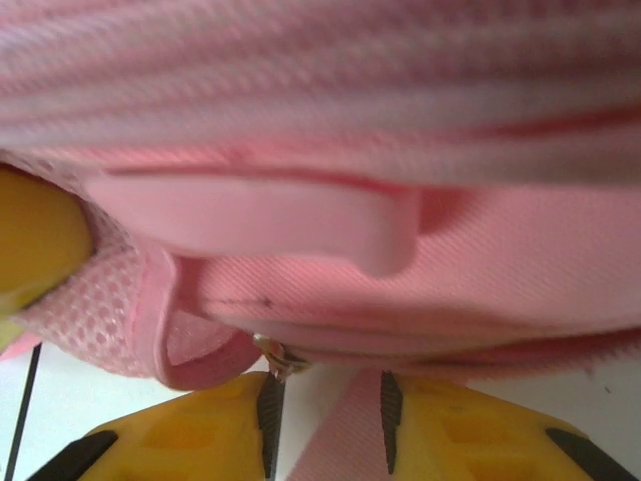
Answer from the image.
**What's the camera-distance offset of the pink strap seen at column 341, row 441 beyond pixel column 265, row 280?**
approximately 4.3 centimetres

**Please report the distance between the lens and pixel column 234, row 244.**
approximately 5.7 centimetres

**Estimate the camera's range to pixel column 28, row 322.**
approximately 6.8 centimetres

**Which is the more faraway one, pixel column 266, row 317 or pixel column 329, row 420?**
pixel column 329, row 420

